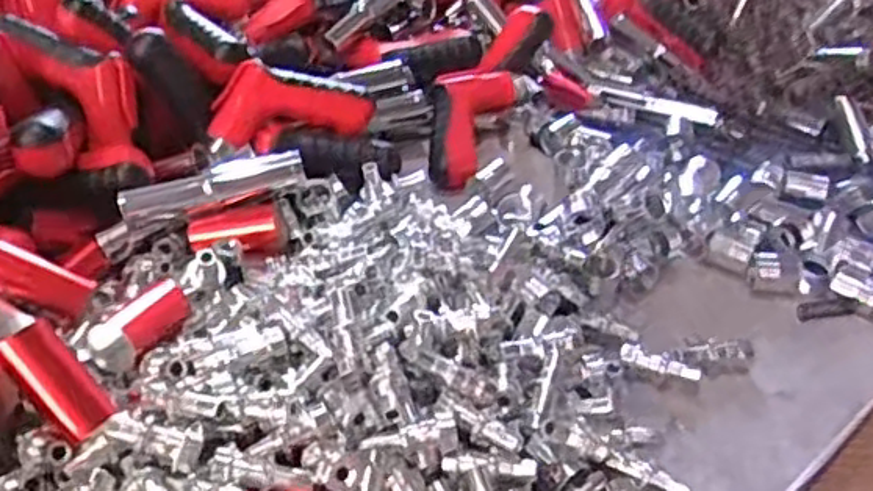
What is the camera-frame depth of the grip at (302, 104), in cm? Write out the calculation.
Edge pixels: (219, 94), (364, 132)
Actual span across the view ≈ 12.2 cm
Span in pixels = √((364 - 219)² + (132 - 94)²) = 150 px
Focal length ≈ 880 px
Depth = focal length · actual span / span in pixels = 880 · 12.2 / 150 = 71.6 cm
